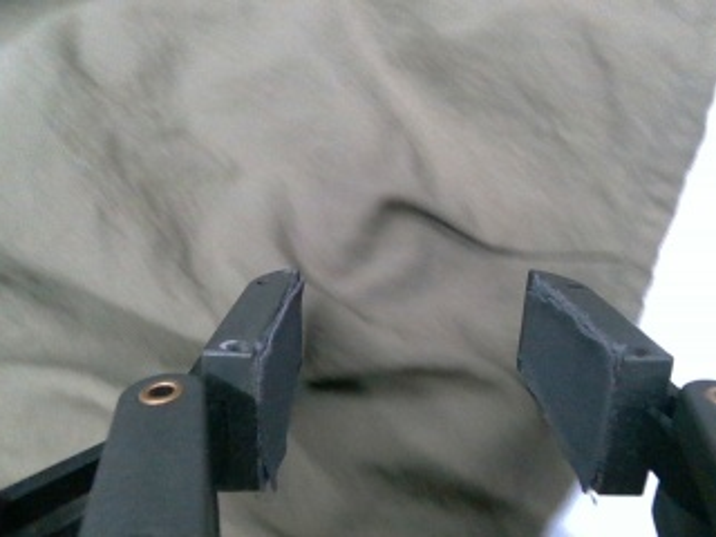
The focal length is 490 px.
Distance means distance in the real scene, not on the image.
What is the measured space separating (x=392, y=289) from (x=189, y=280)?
5.0 cm

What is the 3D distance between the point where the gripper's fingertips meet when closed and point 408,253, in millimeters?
15

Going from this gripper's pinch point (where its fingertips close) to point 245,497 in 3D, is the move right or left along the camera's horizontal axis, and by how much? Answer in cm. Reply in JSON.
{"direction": "left", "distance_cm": 3.2}

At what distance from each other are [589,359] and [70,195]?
0.140m

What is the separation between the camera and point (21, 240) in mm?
140

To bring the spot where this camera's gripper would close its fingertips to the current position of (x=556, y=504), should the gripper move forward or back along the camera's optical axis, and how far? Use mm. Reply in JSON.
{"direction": "back", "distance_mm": 21}

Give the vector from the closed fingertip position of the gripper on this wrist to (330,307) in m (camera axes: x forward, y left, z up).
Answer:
(0.000, 0.017, -0.003)

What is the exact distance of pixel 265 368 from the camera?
2.85 inches

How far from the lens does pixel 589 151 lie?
14.7 centimetres

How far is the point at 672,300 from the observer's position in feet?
0.415

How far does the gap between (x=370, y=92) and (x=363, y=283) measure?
7.4 centimetres

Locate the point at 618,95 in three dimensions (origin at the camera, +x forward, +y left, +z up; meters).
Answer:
(0.155, -0.084, 0.056)

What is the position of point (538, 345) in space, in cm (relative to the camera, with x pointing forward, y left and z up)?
(9.2, -3.4, -1.5)

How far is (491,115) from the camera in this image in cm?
15.3

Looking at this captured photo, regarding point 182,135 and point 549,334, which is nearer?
point 549,334

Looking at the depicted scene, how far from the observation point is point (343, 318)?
4.34 inches

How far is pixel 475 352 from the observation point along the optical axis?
0.104 metres

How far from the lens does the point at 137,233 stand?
12.9 centimetres

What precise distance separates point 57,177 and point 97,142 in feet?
0.054

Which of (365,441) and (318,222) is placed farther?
(318,222)

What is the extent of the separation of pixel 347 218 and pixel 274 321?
2.12 inches

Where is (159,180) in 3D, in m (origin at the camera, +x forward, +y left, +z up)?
(0.141, 0.057, 0.026)

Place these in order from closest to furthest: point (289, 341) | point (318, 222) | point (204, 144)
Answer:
1. point (289, 341)
2. point (318, 222)
3. point (204, 144)

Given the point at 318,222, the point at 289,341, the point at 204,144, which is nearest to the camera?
the point at 289,341

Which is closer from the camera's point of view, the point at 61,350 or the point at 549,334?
the point at 549,334

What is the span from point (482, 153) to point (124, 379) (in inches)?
4.49

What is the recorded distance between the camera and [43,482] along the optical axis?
0.061 metres
